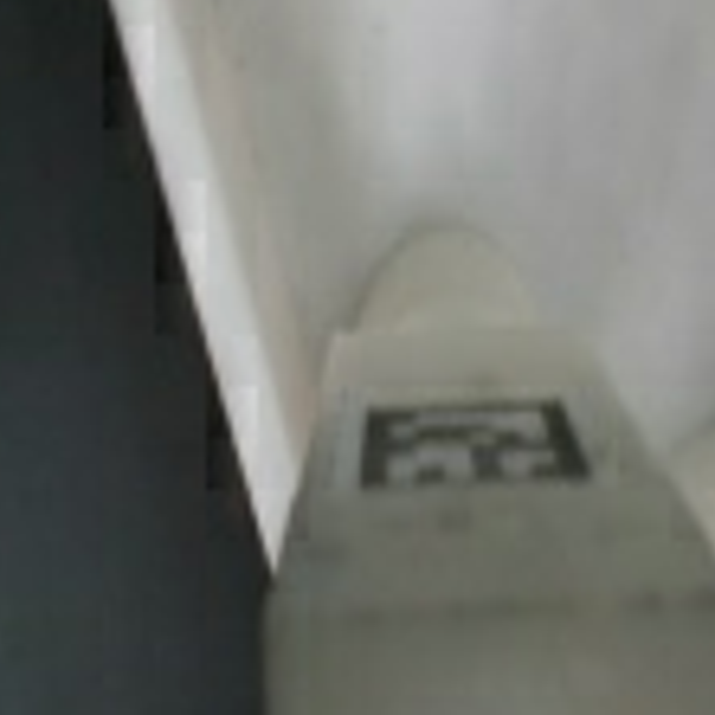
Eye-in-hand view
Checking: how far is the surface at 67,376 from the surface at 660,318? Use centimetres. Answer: ~9.6 cm
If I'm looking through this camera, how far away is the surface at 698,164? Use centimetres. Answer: ~15.7 cm
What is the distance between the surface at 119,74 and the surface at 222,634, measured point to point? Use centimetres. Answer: ~5.5 cm
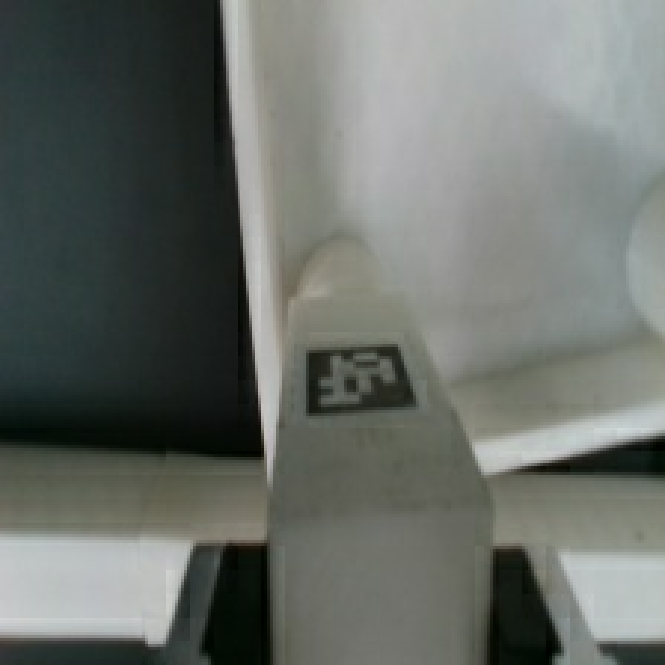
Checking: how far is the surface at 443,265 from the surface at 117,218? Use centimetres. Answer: ~10.6 cm
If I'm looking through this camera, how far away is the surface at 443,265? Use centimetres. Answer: ~15.7 cm
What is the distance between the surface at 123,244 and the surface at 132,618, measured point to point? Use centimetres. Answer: ~6.6 cm
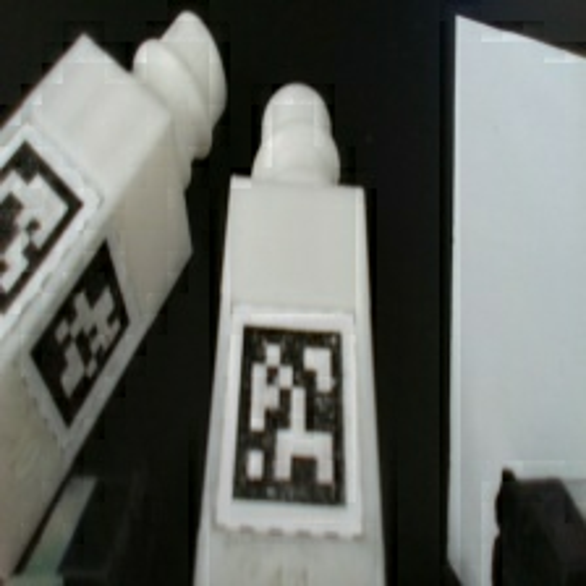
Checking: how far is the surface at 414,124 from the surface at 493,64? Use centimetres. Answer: ~4.0 cm
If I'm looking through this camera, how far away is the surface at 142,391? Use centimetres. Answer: ~11.0 cm
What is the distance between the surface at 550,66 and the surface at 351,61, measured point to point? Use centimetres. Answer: ~7.9 cm
